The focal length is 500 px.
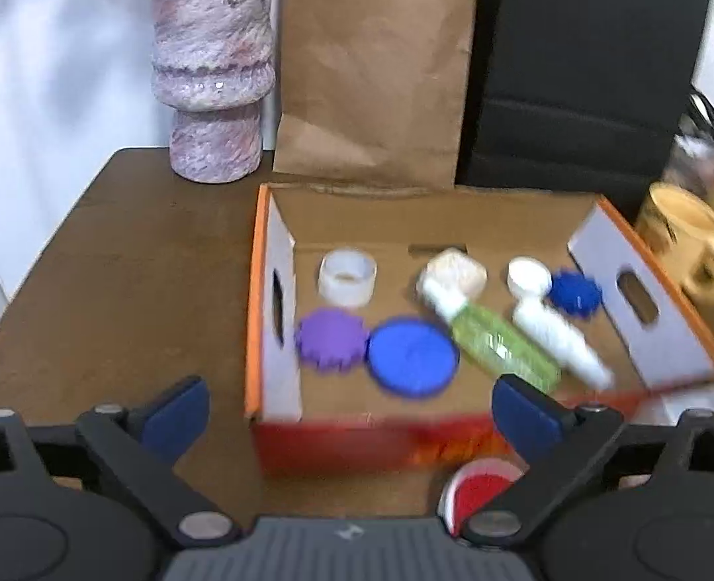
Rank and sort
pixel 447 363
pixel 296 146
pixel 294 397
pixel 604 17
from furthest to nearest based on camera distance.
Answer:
pixel 296 146, pixel 604 17, pixel 447 363, pixel 294 397

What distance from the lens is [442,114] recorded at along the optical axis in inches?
19.73

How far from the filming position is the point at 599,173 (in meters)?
0.510

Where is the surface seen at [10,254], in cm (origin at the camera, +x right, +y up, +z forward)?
(-61.8, 5.4, 72.3)

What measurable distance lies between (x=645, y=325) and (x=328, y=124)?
384mm

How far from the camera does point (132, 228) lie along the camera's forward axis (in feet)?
1.481

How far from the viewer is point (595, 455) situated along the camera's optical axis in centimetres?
7.7

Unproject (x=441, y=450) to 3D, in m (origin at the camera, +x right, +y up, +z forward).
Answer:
(0.050, -0.094, 0.277)

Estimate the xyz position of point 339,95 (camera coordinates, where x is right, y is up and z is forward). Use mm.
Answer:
(-18, 209, 502)

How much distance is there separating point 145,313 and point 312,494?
0.653ft

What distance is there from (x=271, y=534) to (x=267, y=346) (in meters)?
0.234

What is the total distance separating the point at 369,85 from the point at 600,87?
0.818ft

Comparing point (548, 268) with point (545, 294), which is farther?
point (548, 268)

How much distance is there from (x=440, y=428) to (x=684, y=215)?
0.421 meters

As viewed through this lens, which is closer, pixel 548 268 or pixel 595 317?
pixel 595 317

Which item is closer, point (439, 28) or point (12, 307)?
point (12, 307)

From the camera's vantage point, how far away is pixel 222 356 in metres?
0.350

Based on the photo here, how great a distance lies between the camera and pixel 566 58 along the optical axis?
0.429 metres

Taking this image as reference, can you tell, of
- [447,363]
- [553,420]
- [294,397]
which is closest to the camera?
[553,420]

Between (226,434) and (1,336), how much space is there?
8.50 inches

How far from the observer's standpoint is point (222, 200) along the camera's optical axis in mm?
501

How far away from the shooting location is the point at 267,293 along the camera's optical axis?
1.043 feet

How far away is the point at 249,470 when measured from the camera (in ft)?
0.934
